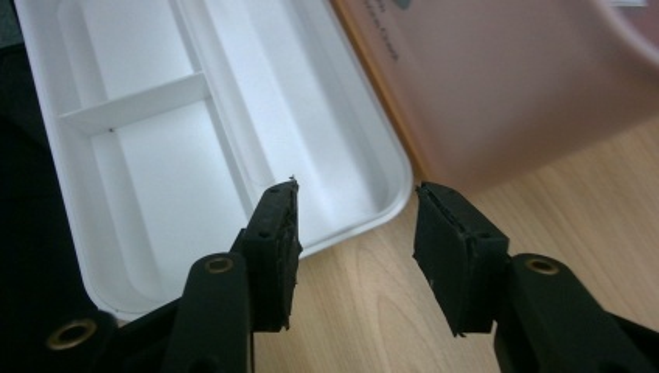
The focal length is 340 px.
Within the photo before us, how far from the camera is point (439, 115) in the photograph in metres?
0.167

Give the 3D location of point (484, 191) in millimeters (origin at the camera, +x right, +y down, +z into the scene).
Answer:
(91, 3, 197)

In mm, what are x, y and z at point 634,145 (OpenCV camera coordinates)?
(195, -26, 213)

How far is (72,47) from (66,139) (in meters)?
0.071

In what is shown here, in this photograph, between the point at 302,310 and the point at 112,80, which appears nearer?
the point at 302,310

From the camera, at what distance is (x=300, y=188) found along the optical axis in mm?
191

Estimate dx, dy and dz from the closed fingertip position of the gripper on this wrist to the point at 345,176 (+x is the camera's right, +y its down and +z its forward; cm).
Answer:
(0.1, -1.2, 8.2)

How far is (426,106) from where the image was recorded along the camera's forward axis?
0.567 feet

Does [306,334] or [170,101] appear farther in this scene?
[170,101]

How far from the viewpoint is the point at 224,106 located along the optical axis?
19.9cm

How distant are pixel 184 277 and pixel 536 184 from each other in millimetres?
207

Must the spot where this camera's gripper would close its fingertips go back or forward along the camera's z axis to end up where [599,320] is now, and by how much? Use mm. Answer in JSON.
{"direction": "back", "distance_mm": 59}

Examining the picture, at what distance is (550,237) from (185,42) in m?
0.248

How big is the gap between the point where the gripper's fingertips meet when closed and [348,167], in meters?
0.086

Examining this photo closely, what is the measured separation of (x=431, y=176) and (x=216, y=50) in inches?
5.95

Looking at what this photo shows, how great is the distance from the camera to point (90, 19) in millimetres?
209

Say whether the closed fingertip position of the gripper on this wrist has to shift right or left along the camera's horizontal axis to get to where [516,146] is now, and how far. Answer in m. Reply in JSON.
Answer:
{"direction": "right", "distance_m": 0.072}

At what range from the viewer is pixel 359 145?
0.200m

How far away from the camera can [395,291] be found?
17.9 cm

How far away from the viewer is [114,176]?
18.4 centimetres

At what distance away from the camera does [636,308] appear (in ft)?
0.610

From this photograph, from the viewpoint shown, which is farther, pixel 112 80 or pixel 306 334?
pixel 112 80

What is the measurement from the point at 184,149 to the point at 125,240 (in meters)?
0.057

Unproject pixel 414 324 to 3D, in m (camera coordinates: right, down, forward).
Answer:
(0.045, 0.072, 0.176)

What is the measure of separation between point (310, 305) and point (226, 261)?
11.5cm
